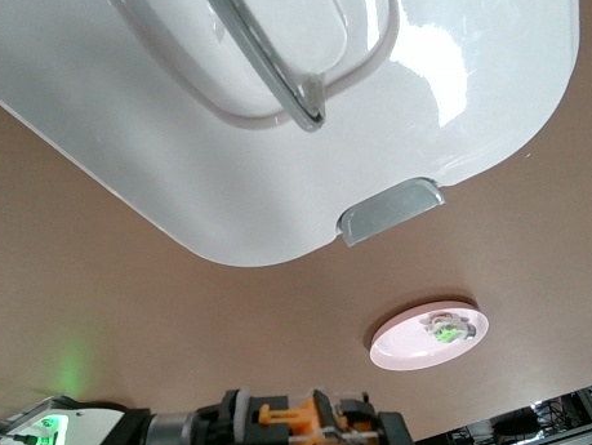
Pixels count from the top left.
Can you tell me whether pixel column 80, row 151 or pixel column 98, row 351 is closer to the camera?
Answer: Pixel column 80, row 151
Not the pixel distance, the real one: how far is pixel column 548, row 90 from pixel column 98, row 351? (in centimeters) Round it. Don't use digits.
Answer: Fifty-nine centimetres
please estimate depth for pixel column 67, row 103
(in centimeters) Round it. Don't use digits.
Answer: Twenty-two centimetres
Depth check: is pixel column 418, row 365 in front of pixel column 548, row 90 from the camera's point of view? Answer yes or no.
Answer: No
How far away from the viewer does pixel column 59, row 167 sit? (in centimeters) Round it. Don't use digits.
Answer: Forty-one centimetres
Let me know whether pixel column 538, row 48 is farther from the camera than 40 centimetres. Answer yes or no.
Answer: No
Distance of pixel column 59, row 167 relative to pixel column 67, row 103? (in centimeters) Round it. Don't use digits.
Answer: Twenty-two centimetres
